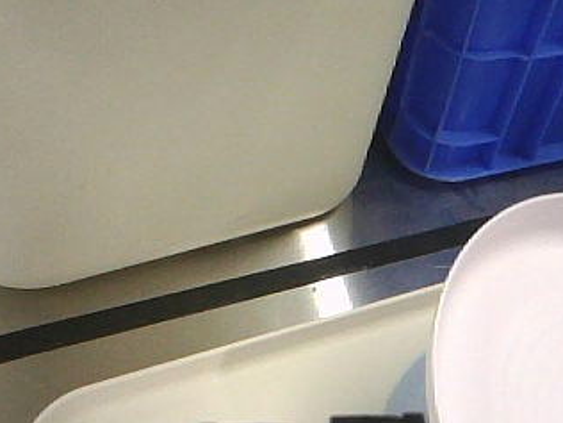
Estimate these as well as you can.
Measure how far point 530,304 and point 357,241 are from each other. Use millimetres. Leave out the unit.
Answer:
141
Checking: how far is point 234,366 from my camera right now in millimetres? Leave out the unit.
Answer:
403
how much further is point 357,241 than point 530,304 from the cam
Use millimetres. Leave out the unit.
Answer:
127
Tell me the distance from the camera to point 503,181. Use millimetres. Leave out the unit.
Answer:
510
How far from the camera would you say point 102,243 is in millimetres? Leave out the unit.
Answer:
411
From the camera's point of view, is point 164,93 more than 200 mm away? (Y/N)
Answer:
Y
For the log: distance between point 102,243 and point 164,93 in millimetres? Leave out the unit.
Answer:
91
In three-dimensional space, how far apart are point 503,181 and point 203,418 in millimetres? Leave out the unit.
Answer:
233
